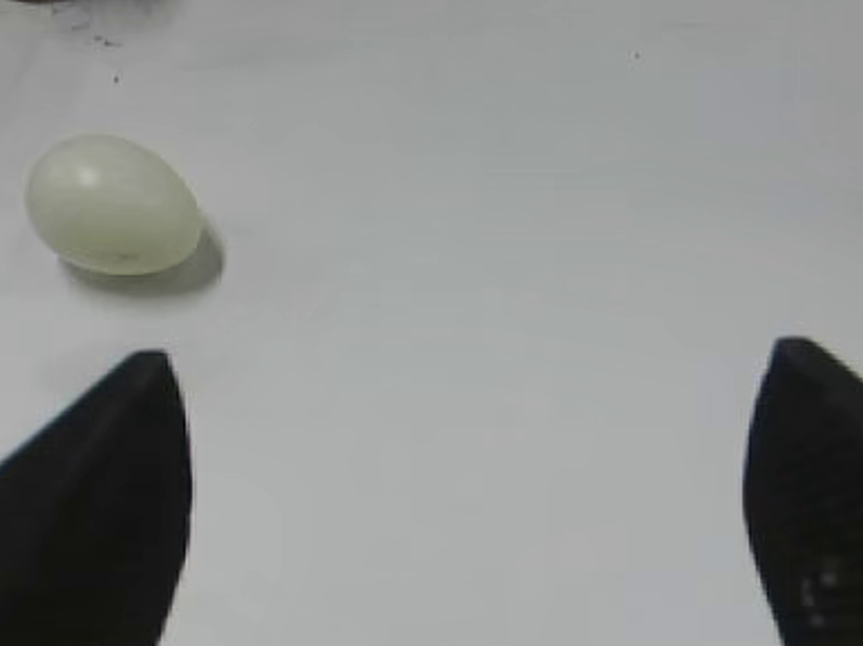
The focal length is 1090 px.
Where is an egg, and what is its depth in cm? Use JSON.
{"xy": [108, 204], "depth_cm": 35.0}
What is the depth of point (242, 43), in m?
0.460
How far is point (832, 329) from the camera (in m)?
0.380
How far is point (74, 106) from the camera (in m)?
0.433
